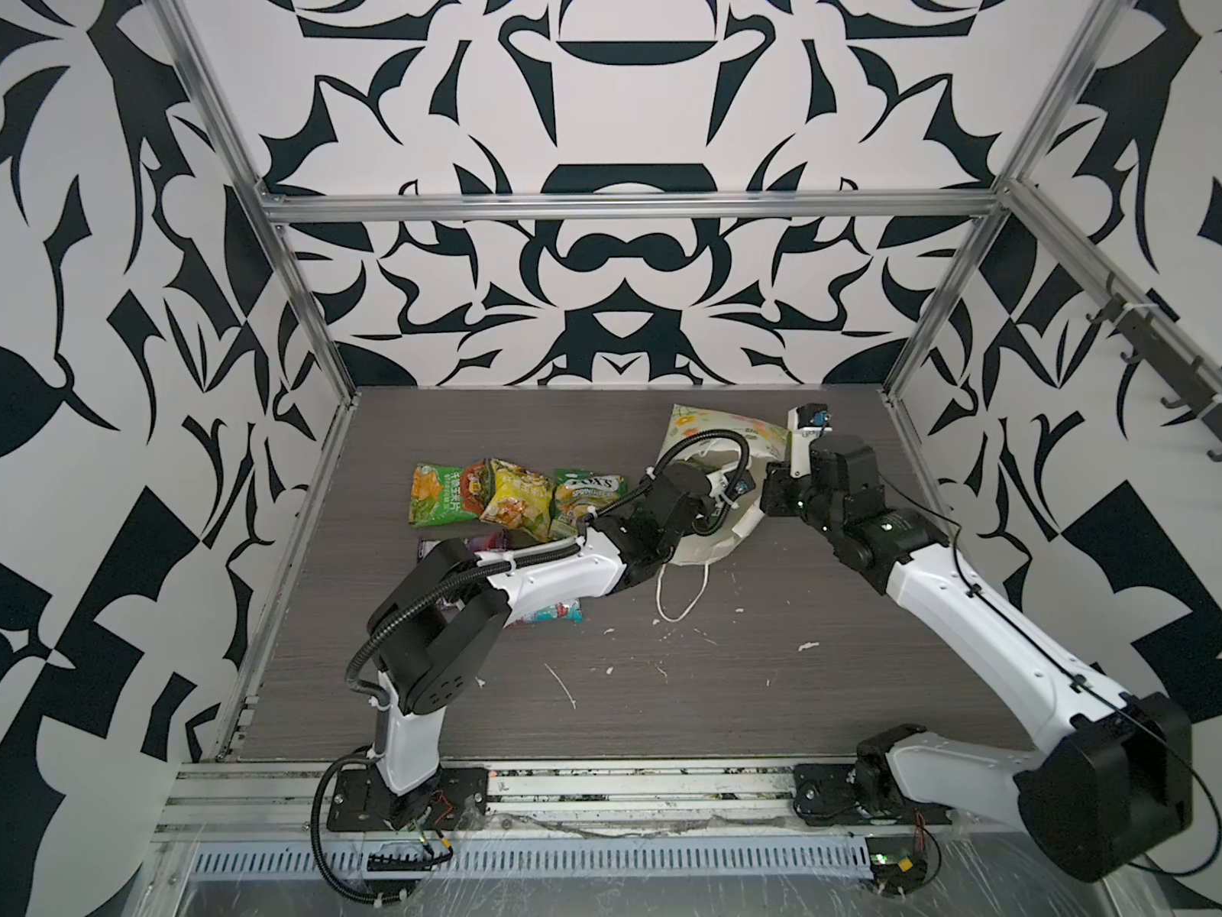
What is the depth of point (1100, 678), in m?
0.437
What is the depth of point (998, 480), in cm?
96.5
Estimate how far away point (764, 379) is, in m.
1.273
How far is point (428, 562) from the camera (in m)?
0.508
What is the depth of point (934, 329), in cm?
112.9
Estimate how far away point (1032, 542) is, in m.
0.890
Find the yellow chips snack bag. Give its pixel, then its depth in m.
(520, 499), 0.979 m
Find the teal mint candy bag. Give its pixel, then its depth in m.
(573, 611), 0.902 m
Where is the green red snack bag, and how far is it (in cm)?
(442, 494), 102.1 cm
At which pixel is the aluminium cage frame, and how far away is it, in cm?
(1084, 264), 76.6 cm
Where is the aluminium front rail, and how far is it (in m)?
(974, 800), 0.537 m
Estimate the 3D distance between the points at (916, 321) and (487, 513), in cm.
91.3
